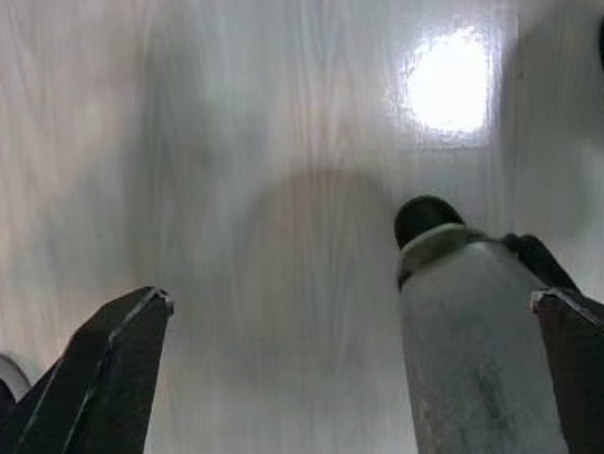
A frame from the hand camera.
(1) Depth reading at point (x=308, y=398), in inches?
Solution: 25.5
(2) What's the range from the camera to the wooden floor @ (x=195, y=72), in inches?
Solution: 23.6
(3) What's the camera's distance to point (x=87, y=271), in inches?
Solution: 25.4
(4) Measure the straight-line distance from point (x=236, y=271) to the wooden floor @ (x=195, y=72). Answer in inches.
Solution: 7.8
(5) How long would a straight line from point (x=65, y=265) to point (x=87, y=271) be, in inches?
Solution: 0.9
